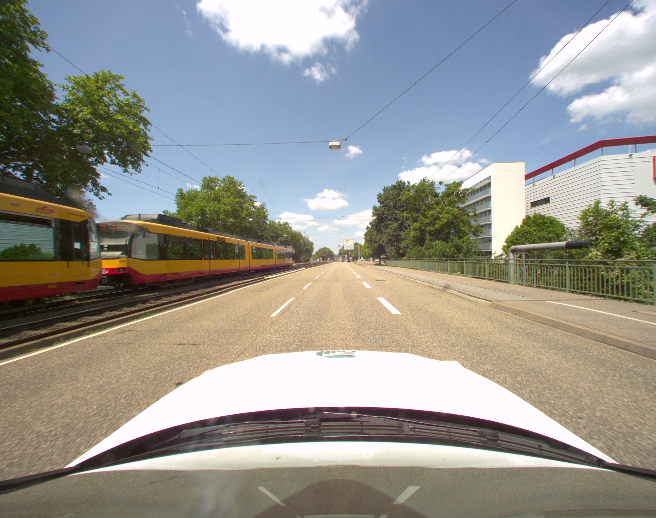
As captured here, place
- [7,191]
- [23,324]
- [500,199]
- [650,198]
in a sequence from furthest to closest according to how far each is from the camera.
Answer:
[500,199]
[650,198]
[7,191]
[23,324]

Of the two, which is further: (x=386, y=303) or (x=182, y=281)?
(x=182, y=281)

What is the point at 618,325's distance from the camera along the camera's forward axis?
15.9ft

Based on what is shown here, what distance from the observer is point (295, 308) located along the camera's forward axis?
762 cm

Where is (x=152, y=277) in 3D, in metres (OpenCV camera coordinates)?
(-8.76, 0.96, 11.92)

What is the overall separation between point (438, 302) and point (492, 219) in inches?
2539

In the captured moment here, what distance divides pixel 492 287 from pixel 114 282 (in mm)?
15609

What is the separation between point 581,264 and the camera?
8371 millimetres

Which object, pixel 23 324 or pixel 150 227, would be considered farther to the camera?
pixel 150 227

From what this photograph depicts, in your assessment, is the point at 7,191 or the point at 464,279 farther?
the point at 464,279

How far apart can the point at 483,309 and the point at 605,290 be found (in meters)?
4.11

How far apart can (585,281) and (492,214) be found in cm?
6200

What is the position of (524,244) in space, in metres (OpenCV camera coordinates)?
(26.58, -1.74, 33.94)

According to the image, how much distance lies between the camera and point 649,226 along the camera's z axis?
7.83 m

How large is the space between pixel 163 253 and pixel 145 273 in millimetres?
1254

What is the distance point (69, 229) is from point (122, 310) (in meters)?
3.16

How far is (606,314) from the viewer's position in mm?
5636

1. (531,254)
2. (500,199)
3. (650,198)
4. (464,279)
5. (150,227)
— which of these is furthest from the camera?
(500,199)

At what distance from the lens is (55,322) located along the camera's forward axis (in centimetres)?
657

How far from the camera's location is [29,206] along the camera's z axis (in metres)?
7.01

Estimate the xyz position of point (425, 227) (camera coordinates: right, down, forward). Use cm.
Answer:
(1372, -441, 3613)

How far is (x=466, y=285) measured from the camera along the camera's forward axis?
11.7 meters

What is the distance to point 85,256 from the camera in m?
8.51
